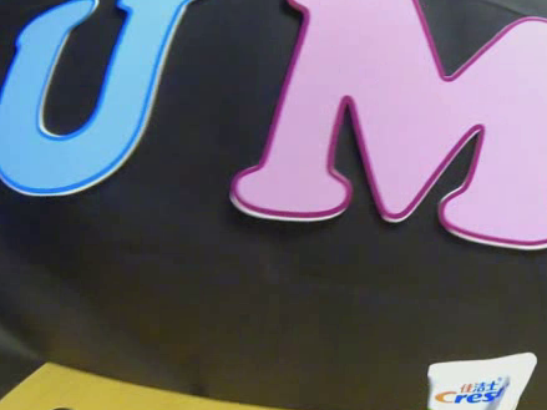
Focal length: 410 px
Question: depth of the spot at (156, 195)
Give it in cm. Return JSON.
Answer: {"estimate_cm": 45.1}

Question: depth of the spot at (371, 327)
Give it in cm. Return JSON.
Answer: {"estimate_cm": 43.7}

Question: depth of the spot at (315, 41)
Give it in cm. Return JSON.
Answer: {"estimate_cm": 39.7}

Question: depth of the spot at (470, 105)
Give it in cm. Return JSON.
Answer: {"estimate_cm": 37.0}

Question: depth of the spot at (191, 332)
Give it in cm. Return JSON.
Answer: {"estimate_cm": 49.6}

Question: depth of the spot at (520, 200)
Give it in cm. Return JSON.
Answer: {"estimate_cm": 37.1}

